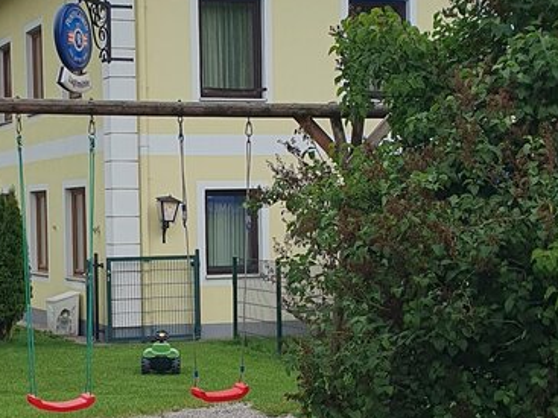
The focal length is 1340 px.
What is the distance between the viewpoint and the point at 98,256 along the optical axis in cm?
2012

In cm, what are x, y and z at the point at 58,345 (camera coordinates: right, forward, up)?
(-325, 1963, -201)

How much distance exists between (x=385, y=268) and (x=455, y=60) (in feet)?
6.05

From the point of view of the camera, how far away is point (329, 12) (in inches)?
824

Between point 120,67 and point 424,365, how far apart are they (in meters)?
12.6

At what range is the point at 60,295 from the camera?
22022 mm

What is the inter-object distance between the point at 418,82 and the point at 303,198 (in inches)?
40.3

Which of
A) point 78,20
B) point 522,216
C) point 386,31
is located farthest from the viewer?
point 78,20

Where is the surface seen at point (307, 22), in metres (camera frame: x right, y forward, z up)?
(0.44, 20.77, 2.87)

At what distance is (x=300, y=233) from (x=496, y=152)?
1296 mm

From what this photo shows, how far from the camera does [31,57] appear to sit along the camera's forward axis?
2330cm

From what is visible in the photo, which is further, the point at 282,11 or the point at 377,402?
the point at 282,11

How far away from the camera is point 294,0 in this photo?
2068 centimetres

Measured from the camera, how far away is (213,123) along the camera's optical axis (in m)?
20.0

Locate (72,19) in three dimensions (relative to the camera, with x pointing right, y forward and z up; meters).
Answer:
(-2.84, 18.43, 2.61)

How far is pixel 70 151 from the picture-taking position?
21429 mm

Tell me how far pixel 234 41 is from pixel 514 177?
13.4m

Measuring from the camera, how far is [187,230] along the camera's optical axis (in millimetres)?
20084

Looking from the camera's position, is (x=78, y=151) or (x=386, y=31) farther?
(x=78, y=151)

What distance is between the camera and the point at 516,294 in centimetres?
734

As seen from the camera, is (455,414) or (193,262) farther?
(193,262)

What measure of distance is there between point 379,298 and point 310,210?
0.92 meters

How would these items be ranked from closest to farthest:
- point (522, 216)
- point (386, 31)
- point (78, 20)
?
point (522, 216), point (386, 31), point (78, 20)
